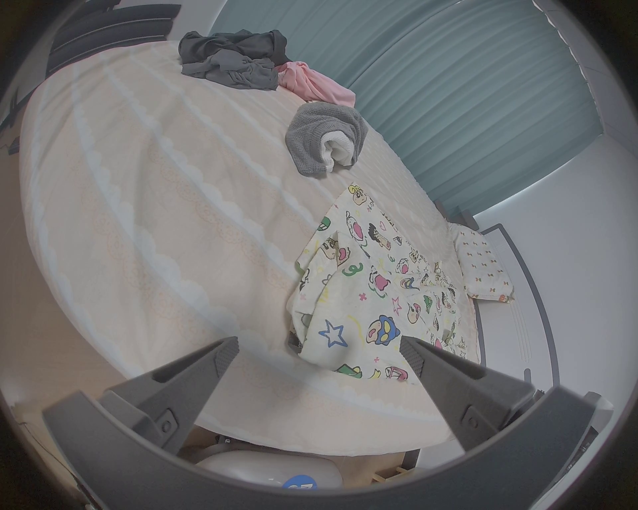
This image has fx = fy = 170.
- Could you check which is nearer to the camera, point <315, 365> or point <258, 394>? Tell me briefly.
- Point <258, 394>.
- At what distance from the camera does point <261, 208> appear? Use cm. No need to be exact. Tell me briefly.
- About 17cm from the camera.
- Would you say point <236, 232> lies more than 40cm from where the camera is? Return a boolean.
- False
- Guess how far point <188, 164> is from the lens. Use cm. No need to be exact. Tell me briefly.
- Looks like 14cm.
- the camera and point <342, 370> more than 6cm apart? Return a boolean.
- True
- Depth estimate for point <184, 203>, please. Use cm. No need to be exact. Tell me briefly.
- About 12cm.
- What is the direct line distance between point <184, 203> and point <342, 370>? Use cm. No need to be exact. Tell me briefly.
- It's about 20cm.
